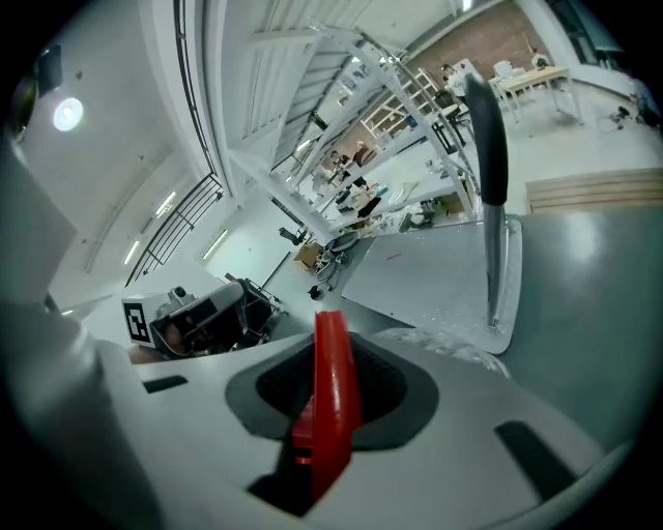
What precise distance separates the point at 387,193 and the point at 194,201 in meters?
5.850

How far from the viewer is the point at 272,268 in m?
5.848

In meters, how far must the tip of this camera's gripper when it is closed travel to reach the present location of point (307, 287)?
2.473

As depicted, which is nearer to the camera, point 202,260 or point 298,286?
point 298,286

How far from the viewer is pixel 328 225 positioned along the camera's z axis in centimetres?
257.5

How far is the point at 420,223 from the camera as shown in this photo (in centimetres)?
144.2

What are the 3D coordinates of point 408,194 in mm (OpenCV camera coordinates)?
(646, -569, 1220)

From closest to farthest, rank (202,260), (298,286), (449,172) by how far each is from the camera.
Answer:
(449,172)
(298,286)
(202,260)

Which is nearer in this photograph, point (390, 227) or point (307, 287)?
point (390, 227)

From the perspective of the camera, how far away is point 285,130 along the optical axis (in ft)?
4.352

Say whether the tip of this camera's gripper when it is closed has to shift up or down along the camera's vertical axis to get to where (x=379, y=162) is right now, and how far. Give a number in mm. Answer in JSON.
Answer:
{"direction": "up", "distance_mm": 805}

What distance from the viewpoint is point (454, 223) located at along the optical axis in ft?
3.841

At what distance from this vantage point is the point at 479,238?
628mm

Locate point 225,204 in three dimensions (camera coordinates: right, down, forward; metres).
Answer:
(-3.311, -1.687, 4.058)

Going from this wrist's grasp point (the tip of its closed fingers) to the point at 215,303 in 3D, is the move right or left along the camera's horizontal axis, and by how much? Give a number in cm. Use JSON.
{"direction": "left", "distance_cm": 13.4}

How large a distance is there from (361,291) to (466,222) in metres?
1.080

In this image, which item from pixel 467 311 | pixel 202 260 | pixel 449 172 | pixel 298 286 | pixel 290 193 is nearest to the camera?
pixel 467 311

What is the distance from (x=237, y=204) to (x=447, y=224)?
5.300 m

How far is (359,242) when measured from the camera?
204.1cm

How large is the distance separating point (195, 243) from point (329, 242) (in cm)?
469.4

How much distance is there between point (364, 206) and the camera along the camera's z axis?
1731mm

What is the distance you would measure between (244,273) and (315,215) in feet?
14.348

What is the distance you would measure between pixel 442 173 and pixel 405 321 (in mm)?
1146

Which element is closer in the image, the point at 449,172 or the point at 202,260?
the point at 449,172

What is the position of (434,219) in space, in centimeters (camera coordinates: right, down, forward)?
(100.7, -39.9, 138.4)

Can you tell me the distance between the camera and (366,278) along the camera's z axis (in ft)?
3.793

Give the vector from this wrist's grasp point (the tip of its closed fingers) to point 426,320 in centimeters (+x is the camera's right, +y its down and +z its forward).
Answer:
(42.2, 22.0, 51.1)
